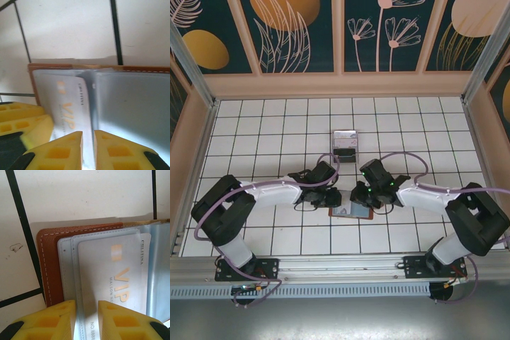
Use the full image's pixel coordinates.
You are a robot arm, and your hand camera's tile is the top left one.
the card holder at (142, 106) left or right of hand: Right.
